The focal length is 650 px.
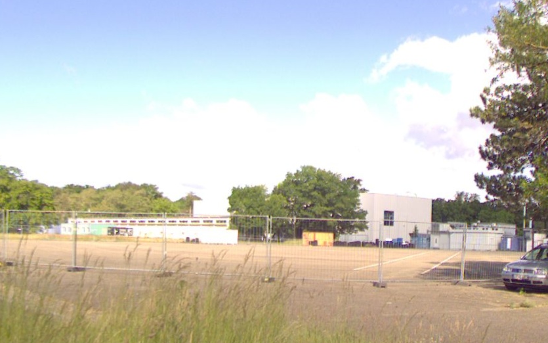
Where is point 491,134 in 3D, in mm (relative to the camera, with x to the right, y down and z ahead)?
(8178, -1323, 24299)

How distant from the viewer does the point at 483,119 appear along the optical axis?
25193mm

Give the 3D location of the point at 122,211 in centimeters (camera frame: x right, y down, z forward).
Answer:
(-493, 129, 2166)

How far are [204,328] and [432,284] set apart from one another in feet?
52.9

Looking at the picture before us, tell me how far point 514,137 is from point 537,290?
21.0 ft

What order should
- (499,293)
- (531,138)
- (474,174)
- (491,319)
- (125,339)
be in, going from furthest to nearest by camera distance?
(474,174) → (531,138) → (499,293) → (491,319) → (125,339)

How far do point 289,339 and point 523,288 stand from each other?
48.8 feet

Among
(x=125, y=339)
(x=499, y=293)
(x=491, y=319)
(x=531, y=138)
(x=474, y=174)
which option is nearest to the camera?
(x=125, y=339)

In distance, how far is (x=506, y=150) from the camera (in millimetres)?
25809

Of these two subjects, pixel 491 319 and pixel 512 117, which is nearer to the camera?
pixel 491 319

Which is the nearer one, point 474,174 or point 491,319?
point 491,319

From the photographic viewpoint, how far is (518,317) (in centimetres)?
1223

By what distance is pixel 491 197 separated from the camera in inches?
967

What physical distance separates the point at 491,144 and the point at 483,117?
120 cm

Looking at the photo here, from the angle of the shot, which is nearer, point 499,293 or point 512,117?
point 499,293

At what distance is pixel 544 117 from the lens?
22.9 meters

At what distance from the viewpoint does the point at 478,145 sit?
26.4 meters

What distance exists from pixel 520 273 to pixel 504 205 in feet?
15.9

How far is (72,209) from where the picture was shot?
2236 centimetres

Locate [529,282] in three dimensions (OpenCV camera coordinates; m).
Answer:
(7.56, 3.12, 18.67)

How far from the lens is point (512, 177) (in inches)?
921

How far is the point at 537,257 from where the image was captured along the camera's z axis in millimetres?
19375

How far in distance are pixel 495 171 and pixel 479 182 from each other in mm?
696
